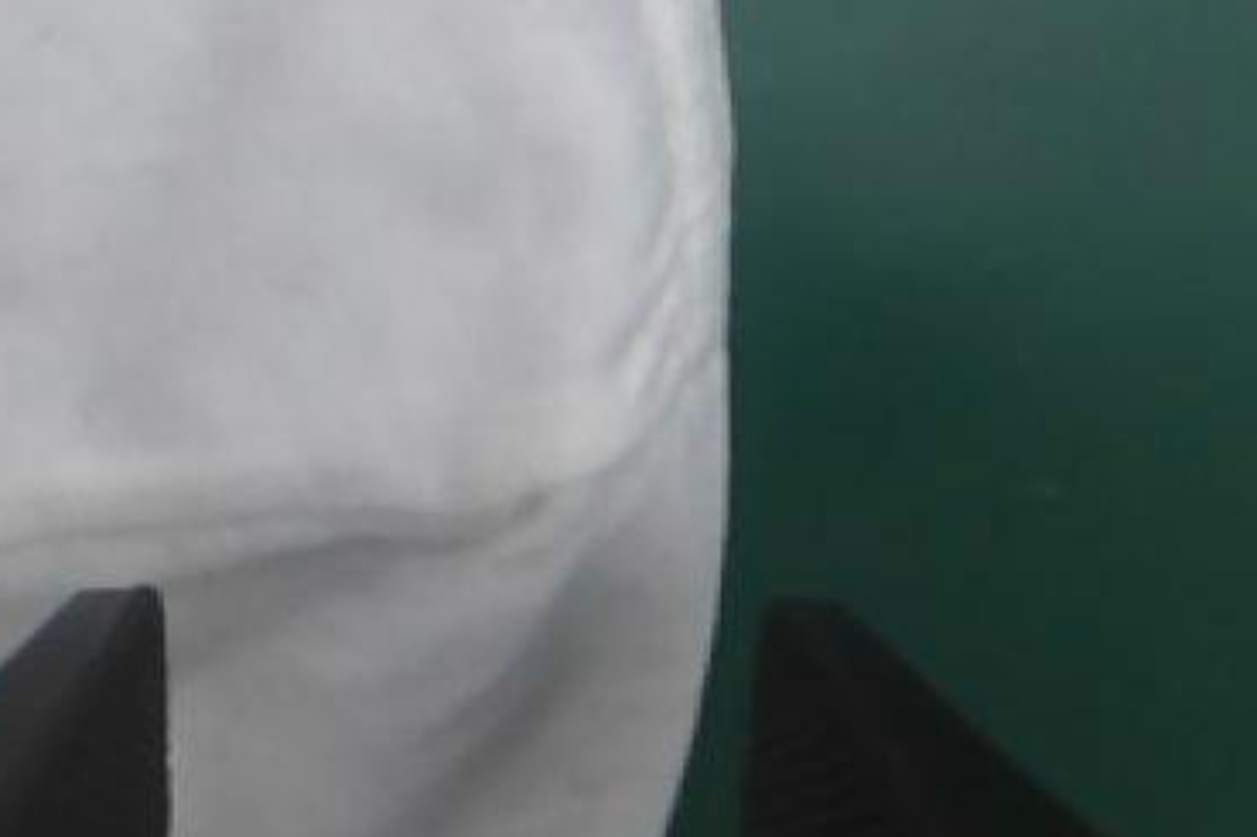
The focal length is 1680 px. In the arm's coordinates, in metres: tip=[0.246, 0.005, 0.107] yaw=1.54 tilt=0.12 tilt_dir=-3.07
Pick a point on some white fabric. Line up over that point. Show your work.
White fabric: pixel (39, 46)
Spot straight below the gripper: (460, 545)
Error right in the picture ≈ -0.037 m
Error up in the picture ≈ 0.044 m
Picture right, in the arm's axes = (cos(yaw), sin(yaw)) = (cos(1.54), sin(1.54)) = (0.031, 1.000)
Picture up, in the arm's axes = (-sin(yaw), cos(yaw)) = (-1.000, 0.031)
Move = error right × picture right + error up × picture up = -0.037 × (0.031, 1.000) + 0.044 × (-1.000, 0.031) = (-0.045, -0.036) m
New position = tip + move = (0.246, 0.005) + (-0.045, -0.036) = (0.201, -0.031) m
Length of the move = √((-0.045)² + (-0.036)²) = 0.058 m
Already lined up (within 0.02 m)? 0.058 ≥ 0.02, so no
